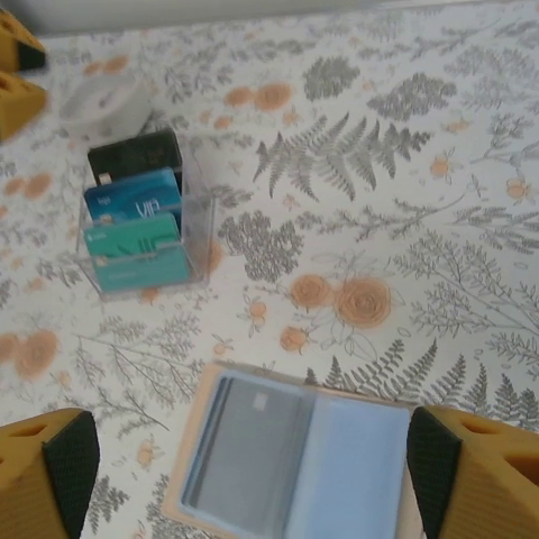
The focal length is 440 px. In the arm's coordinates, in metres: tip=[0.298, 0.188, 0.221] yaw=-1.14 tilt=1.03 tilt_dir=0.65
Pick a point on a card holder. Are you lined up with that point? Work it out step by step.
Card holder: pixel (362, 477)
Where the gripper would land if it went straight down: (369, 492)
Offset right in the image ≈ -0.003 m
Offset up in the image ≈ 0.008 m
Image right, in the arm's axes = (cos(yaw), sin(yaw)) = (cos(-1.14), sin(-1.14)) = (0.418, -0.909)
Image up, in the arm's axes = (-sin(yaw), cos(yaw)) = (0.909, 0.418)
Move = offset right × image right + offset up × image up = -0.003 × (0.418, -0.909) + 0.008 × (0.909, 0.418) = (0.006, 0.006) m
Target = tip + move = (0.298, 0.188) + (0.006, 0.006) = (0.304, 0.194) m
Length of the move = √(0.006² + 0.006²) = 0.008 m
Lined up (within 0.02 m)? 0.008 < 0.02, so yes
